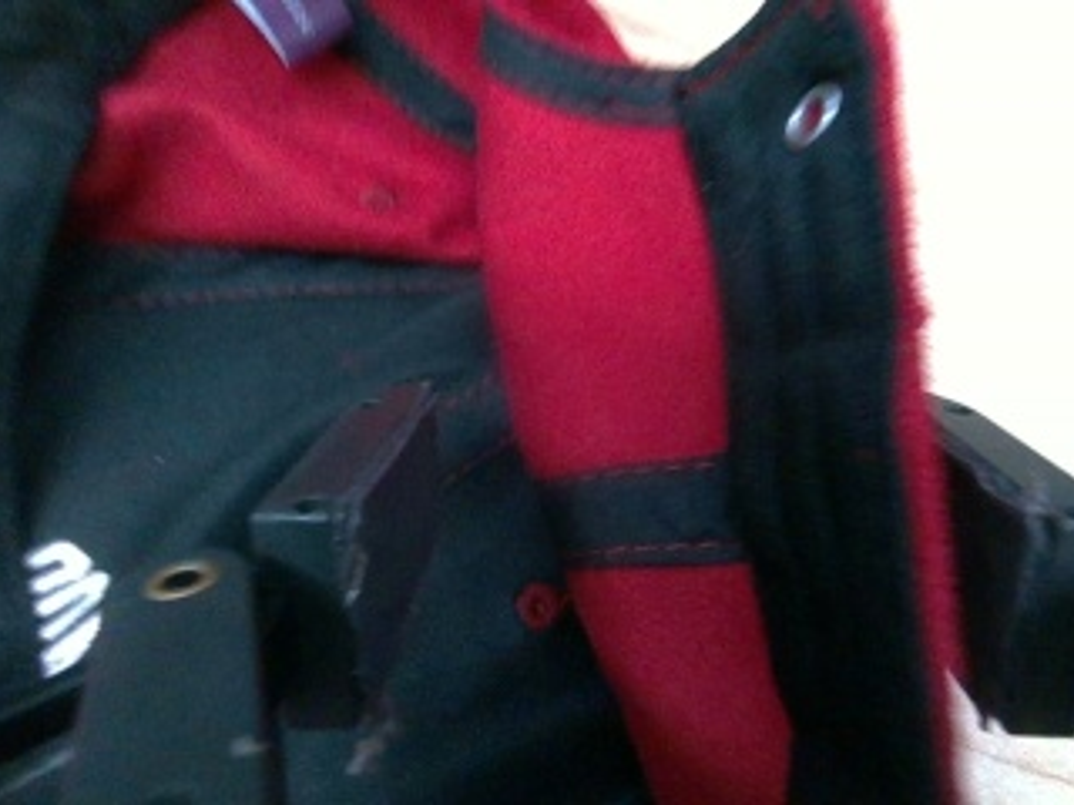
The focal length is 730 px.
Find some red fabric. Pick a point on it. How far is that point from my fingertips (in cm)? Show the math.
Where the fingertips would meet: pixel (637, 444), depth ≈ 11.2 cm
Red fabric: pixel (672, 615), depth ≈ 7.8 cm
Forward = object depth - fingertip depth = 7.8 - 11.2 = -3.4 cm
Right of the fingertips ≈ 0.1 cm
Down from the fingertips ≈ 1.6 cm
Total distance = √(forward² + right² + down²) = √((-3.4)² + 0.1² + 1.6²) = 3.8 cm
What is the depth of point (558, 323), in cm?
9.0
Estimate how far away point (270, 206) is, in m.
0.142
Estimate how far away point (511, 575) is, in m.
0.112
